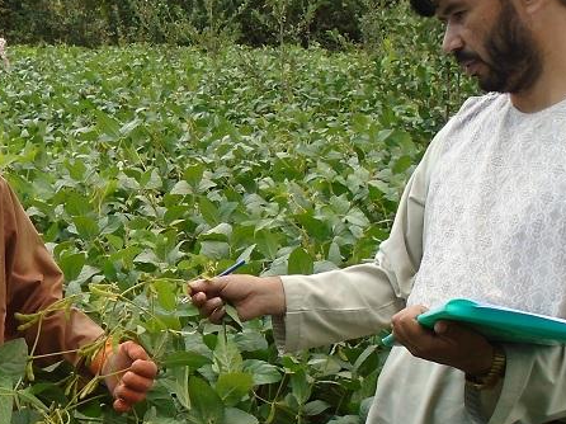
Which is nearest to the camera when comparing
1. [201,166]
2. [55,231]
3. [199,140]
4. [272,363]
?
[272,363]

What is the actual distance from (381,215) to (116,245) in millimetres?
1207

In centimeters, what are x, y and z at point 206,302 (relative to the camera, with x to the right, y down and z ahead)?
(-16, 19, 194)

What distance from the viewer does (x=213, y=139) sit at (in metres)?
5.29

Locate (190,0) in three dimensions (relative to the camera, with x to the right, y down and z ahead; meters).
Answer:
(-2.07, -4.64, 20.86)

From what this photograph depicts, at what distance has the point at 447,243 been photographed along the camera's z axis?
6.12 feet

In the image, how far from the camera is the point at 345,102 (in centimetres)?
771

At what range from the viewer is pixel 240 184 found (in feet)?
14.1

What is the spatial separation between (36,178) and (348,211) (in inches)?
54.7

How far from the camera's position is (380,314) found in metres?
2.03

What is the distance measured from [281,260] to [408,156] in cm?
203

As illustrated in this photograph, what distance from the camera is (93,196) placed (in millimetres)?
3520

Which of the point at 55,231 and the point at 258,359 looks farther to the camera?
the point at 55,231

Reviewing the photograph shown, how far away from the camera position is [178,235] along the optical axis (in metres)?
3.28

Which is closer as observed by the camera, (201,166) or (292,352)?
(292,352)

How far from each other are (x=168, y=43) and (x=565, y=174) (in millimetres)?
11359

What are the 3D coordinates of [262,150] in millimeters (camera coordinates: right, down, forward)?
(-120, -324, 5031)

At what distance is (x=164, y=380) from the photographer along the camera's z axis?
6.10 ft

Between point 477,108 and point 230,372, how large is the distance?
74 cm

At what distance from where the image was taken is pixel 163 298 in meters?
1.86

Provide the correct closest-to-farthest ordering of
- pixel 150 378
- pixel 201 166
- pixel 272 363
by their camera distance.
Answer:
pixel 150 378
pixel 272 363
pixel 201 166

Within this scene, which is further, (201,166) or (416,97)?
(416,97)

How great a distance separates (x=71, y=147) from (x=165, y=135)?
56cm
